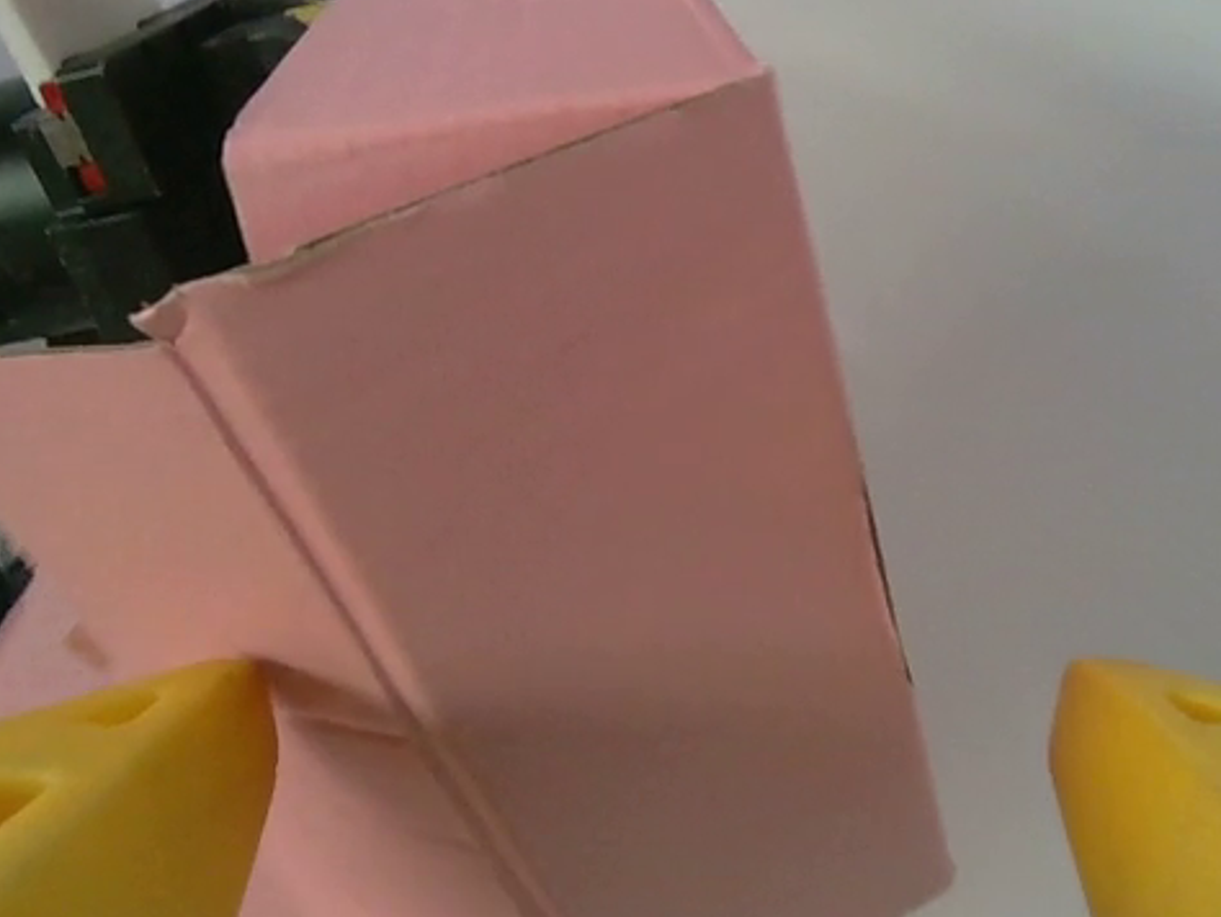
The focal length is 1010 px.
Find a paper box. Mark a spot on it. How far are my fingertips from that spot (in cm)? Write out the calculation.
Where the fingertips would meet: pixel (674, 700), depth: about 9.4 cm
Paper box: pixel (583, 475), depth: about 8.4 cm
Ahead = object depth - fingertip depth = 8.4 - 9.4 = -1.0 cm
Right of the fingertips: about -0.8 cm
Down from the fingertips: about -2.3 cm
Distance = sqrt(ahead^2 + right^2 + down^2) = sqrt((-1.0)^2 + (-0.8)^2 + (-2.3)^2) = 2.6 cm
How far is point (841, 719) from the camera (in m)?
0.107
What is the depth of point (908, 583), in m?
0.299
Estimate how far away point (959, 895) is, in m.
0.241
